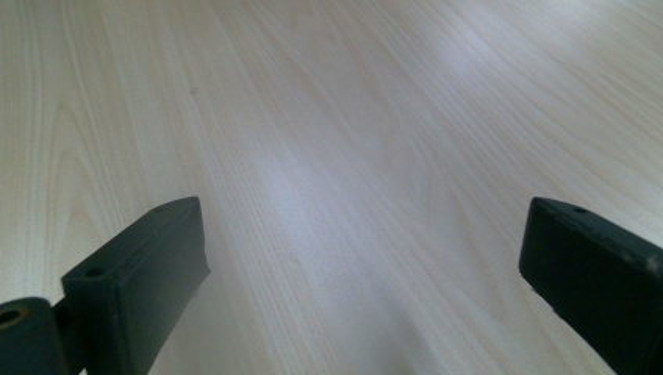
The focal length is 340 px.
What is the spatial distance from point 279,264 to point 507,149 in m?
0.154

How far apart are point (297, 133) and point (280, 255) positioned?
78 millimetres

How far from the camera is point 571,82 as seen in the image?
9.52 inches

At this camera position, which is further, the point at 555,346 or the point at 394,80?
the point at 394,80

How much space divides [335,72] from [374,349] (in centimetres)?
17.6

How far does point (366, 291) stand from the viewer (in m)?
0.162

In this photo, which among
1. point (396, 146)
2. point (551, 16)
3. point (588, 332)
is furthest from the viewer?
point (551, 16)

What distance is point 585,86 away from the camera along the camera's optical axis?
0.787ft

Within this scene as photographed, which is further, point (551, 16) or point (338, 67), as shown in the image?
point (551, 16)

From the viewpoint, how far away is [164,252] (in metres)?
0.061

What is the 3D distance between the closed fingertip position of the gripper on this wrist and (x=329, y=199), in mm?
75

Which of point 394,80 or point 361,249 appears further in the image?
point 394,80

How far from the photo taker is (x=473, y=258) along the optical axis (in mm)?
172

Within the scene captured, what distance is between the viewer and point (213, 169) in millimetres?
194

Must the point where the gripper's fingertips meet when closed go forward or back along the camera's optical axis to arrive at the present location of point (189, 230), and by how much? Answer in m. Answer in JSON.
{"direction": "back", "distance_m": 0.041}

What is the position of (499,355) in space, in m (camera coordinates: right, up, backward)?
(0.075, -0.075, -0.150)

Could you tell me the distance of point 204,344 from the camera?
0.148 m

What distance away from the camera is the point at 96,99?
0.714ft

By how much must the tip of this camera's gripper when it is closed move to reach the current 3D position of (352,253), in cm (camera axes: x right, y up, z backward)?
(0.2, -2.7, -5.9)

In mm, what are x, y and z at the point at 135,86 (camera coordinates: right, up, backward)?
(-130, 67, -225)

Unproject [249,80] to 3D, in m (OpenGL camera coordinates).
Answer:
(-0.055, 0.073, -0.231)

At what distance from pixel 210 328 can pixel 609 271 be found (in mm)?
146

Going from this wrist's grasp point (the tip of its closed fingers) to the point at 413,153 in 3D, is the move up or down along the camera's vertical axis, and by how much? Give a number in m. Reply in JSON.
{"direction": "up", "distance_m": 0.027}

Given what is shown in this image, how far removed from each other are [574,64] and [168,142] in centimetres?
29.0

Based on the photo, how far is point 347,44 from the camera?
25.4 centimetres

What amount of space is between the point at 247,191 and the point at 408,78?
0.136 metres

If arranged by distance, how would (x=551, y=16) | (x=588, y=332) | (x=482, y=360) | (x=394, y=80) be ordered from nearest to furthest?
(x=588, y=332) → (x=482, y=360) → (x=394, y=80) → (x=551, y=16)
